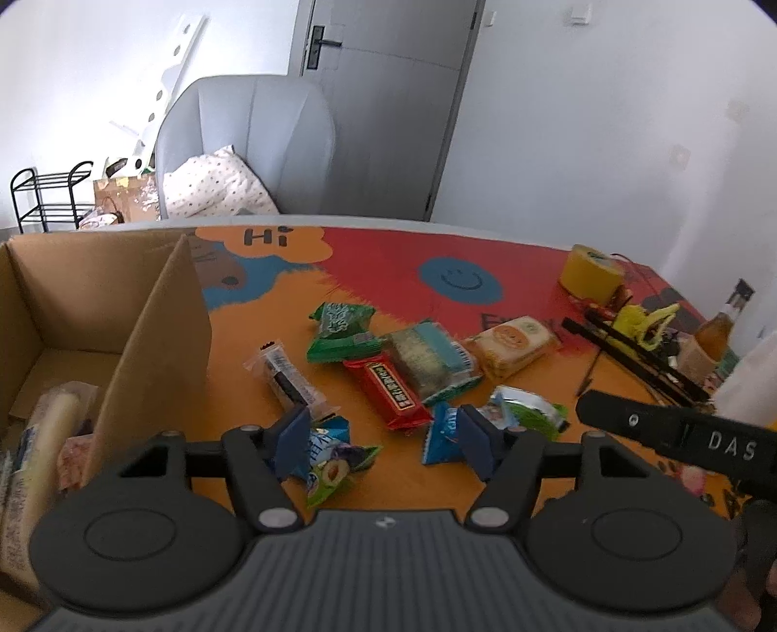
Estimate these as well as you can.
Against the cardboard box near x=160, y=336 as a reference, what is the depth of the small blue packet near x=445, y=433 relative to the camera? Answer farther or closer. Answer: Farther.
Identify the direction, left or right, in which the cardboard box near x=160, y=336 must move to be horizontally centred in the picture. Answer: Right.
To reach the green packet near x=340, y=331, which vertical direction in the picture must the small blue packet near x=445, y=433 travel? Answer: Up.
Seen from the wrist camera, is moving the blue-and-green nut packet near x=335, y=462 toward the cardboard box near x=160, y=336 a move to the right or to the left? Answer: Left.
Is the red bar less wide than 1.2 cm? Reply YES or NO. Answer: NO.
